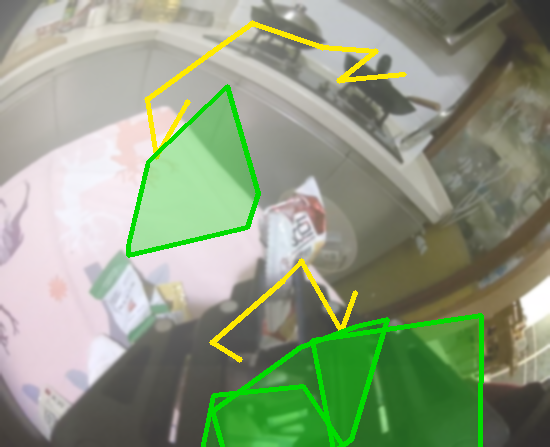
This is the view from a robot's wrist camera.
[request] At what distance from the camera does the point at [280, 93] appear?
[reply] 18.7 inches.
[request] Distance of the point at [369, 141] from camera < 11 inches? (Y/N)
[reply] N.
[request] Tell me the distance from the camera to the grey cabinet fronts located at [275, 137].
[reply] 22.6 inches.
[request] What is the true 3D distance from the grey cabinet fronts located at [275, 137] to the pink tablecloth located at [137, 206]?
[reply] 17.1 inches.
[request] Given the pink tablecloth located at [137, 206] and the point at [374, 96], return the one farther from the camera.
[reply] The point at [374, 96].
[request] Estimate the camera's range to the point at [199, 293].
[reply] 9.1 inches.
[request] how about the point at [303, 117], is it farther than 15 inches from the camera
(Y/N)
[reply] Y.
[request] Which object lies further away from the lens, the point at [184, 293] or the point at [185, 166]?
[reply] The point at [185, 166].
